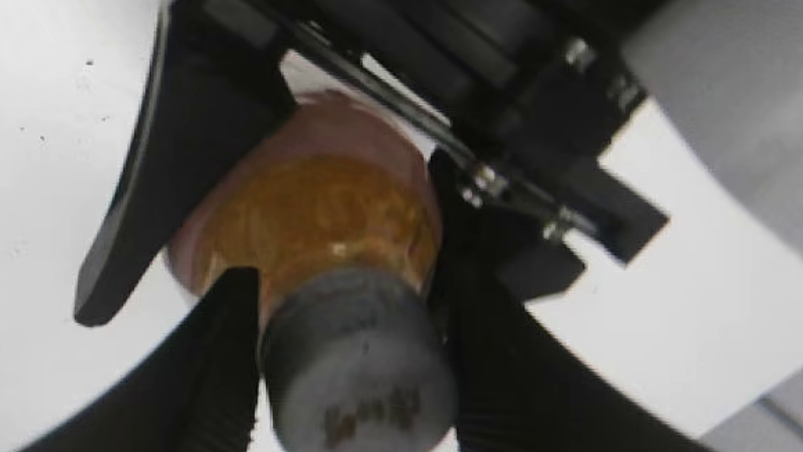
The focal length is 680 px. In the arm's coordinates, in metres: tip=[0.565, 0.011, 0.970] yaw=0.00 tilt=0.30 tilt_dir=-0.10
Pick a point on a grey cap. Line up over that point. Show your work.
Grey cap: at (357, 393)
Where the gripper would land: (356, 322)
Offset right in the picture ≈ -0.007 m
Offset up in the picture ≈ 0.007 m (as if seen from straight overhead; perspective puts the point's pixel below the landing spot)
Picture right, in the arm's axes = (cos(yaw), sin(yaw)) = (cos(0.00), sin(0.00)) = (1.000, 0.000)
Picture up, in the arm's axes = (-sin(yaw), cos(yaw)) = (0.000, 1.000)
Move = offset right × picture right + offset up × picture up = -0.007 × (1.000, 0.000) + 0.007 × (0.000, 1.000) = (-0.007, 0.007) m
New position = tip + move = (0.565, 0.011) + (-0.007, 0.007) = (0.558, 0.018) m
Length of the move = √((-0.007)² + 0.007²) = 0.010 m
Lined up already (within 0.02 m)? 0.010 < 0.02, so yes
